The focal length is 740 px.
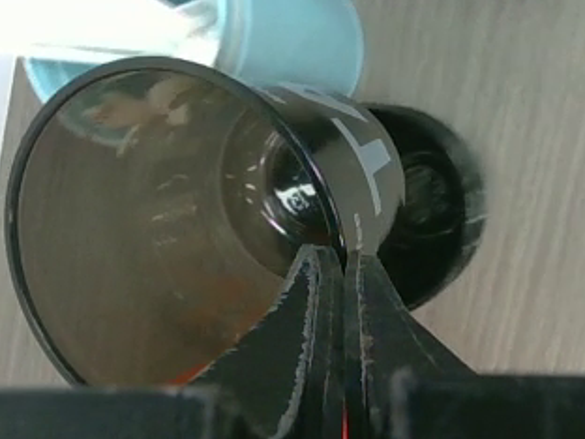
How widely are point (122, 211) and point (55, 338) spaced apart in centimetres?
3.8

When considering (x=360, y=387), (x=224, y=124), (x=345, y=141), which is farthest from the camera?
(x=224, y=124)

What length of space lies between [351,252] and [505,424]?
10.7cm

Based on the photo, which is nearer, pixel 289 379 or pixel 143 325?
pixel 289 379

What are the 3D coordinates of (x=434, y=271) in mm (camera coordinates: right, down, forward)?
(59, 21, 304)

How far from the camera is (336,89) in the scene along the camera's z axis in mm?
407

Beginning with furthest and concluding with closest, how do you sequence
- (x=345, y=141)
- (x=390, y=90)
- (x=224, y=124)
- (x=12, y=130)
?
1. (x=12, y=130)
2. (x=390, y=90)
3. (x=224, y=124)
4. (x=345, y=141)

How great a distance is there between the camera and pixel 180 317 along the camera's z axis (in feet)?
0.682

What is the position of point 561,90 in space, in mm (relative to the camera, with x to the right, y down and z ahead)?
(143, -68, 378)

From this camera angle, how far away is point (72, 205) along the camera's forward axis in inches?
7.55

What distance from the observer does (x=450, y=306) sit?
416 mm

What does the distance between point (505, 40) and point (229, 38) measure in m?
0.171

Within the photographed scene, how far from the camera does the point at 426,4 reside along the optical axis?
40.3cm

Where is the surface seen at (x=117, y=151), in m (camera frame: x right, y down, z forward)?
(-0.045, -0.018, 0.194)

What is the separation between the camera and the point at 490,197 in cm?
40.0

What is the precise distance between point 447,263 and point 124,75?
7.00 inches

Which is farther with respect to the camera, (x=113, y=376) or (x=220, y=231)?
(x=220, y=231)

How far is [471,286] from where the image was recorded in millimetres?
410

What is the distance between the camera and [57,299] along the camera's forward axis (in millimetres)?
187

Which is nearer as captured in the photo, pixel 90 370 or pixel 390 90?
pixel 90 370

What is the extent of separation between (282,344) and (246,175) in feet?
0.439

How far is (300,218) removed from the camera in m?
0.221

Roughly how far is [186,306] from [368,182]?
6.5 centimetres
